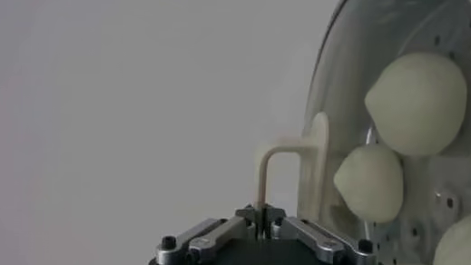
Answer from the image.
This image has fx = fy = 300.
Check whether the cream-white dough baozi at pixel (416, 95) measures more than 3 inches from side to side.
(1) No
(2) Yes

(1)

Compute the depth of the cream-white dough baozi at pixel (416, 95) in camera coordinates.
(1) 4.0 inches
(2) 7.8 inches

(2)

